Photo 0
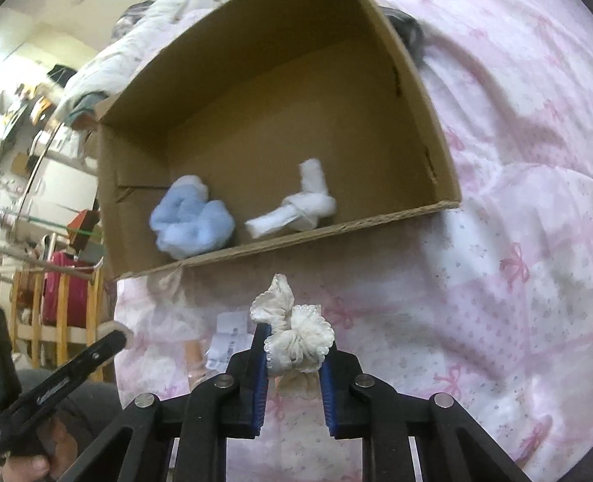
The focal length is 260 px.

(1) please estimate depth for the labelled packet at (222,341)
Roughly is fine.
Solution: 19 cm
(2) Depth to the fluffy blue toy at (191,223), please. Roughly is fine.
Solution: 21 cm
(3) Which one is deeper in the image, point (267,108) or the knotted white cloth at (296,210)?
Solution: point (267,108)
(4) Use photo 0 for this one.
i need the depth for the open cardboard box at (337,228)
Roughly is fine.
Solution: 11 cm
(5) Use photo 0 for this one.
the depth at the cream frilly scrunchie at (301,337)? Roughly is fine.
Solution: 10 cm
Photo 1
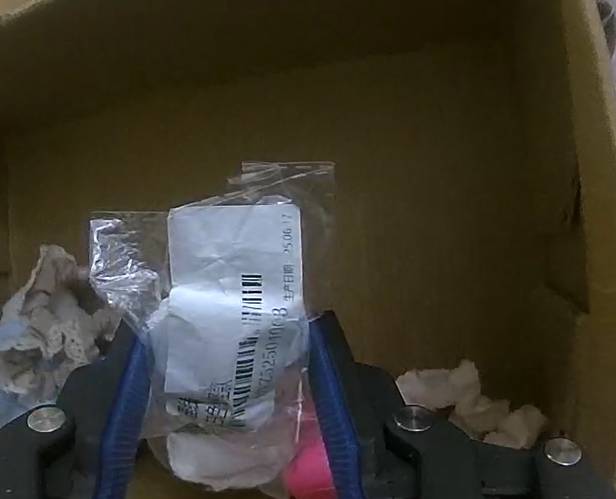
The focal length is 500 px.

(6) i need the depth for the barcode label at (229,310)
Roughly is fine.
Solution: 11 cm
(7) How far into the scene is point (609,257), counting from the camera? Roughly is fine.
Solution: 9 cm
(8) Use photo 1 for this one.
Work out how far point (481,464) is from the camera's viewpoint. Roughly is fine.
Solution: 8 cm
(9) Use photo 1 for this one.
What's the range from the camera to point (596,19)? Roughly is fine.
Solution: 8 cm
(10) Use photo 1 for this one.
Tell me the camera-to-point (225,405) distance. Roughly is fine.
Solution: 11 cm
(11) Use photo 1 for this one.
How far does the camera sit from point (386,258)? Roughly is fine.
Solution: 19 cm
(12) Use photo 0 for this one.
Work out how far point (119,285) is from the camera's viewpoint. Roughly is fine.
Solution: 34 cm
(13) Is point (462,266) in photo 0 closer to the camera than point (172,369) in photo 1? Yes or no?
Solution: no
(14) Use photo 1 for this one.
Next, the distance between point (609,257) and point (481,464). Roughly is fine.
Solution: 5 cm
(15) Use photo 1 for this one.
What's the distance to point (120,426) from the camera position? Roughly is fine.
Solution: 8 cm
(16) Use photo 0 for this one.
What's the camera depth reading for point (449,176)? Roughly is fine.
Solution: 9 cm
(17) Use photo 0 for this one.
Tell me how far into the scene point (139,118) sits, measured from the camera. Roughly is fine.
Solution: 23 cm
